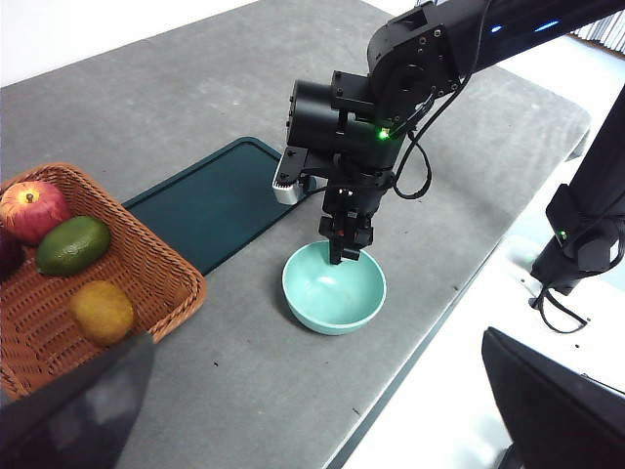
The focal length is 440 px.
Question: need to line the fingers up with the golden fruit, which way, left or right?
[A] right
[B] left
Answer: B

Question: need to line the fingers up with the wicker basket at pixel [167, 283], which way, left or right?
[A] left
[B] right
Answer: A

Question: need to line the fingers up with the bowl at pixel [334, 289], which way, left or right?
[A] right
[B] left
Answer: A

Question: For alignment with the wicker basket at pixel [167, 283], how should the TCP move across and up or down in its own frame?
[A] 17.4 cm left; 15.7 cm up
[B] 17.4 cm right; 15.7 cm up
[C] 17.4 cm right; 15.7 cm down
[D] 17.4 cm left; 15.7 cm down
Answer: D

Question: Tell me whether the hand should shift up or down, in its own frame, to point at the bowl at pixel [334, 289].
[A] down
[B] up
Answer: A

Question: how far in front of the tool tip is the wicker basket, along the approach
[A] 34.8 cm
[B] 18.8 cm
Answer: A

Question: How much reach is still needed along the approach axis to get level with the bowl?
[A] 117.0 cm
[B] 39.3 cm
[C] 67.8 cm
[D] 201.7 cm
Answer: B

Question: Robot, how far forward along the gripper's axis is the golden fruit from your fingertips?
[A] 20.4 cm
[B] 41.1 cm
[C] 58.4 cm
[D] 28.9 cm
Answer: D

